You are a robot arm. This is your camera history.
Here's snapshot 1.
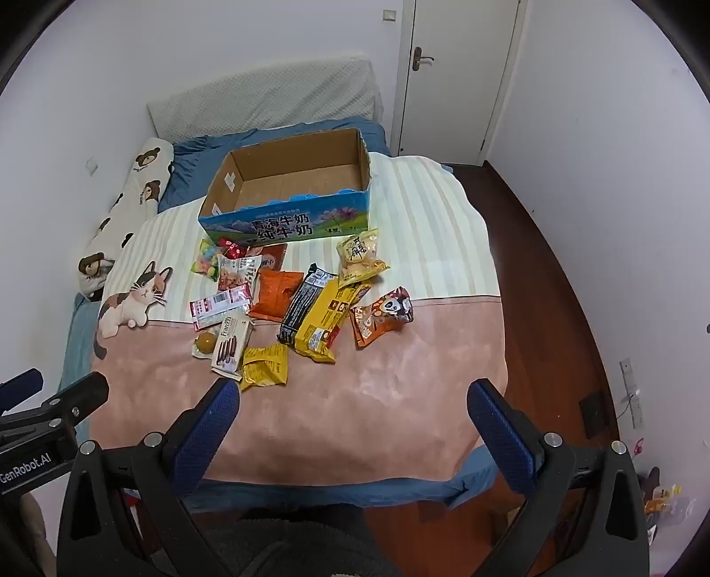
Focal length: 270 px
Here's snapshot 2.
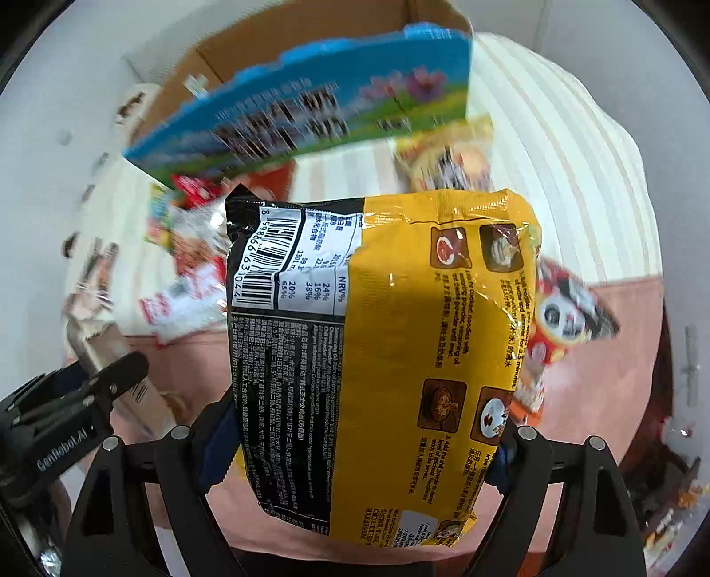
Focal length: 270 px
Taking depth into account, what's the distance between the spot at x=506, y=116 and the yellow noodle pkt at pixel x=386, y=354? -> 0.227 m.
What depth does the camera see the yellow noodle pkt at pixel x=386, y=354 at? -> 0.072 m.
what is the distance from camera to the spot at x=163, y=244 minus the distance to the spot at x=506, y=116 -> 0.058 m.
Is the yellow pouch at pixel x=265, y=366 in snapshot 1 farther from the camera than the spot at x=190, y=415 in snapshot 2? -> Yes.
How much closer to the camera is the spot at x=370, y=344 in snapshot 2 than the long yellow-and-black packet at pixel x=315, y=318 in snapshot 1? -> 0.343 m.
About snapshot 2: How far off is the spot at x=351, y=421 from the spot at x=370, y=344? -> 0.024 m.
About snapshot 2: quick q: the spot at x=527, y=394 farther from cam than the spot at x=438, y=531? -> Yes.
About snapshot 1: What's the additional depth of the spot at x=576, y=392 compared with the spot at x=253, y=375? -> 0.703 m.
